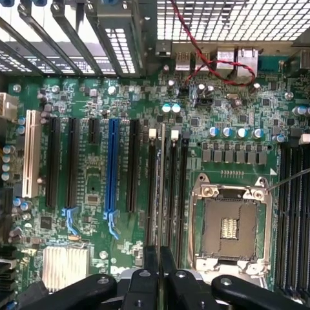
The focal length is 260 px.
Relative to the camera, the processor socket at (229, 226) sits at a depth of 24.5 centimetres.
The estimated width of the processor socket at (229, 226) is 7.9 centimetres.
